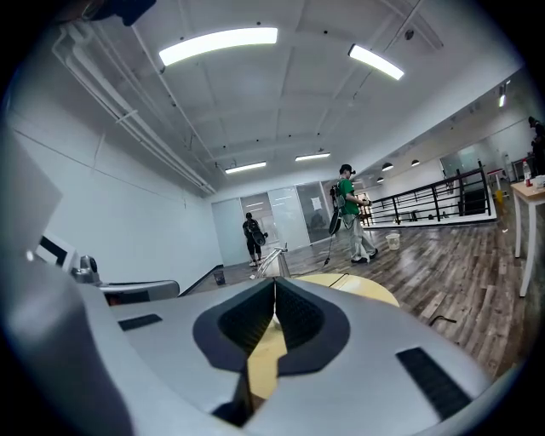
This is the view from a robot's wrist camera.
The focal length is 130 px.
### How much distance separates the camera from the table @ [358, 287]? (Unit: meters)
Approximately 0.43 metres

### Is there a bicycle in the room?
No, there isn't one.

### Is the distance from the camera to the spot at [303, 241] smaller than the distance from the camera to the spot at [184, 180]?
No

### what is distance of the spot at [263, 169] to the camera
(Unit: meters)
Approximately 5.15 metres

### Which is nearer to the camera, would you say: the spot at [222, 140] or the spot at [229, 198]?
The spot at [222, 140]

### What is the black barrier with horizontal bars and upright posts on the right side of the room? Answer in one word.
Railing

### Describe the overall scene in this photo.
This is a wide fisheye view of a large indoor space with white walls, long ceiling lights and a wood-look floor, seen past a gripper with dark jaws. Two people wearing gear on their backs are standing in the room, one in a green top and one in dark clothes. There is a black railing on the right and glass panels along the far wall.

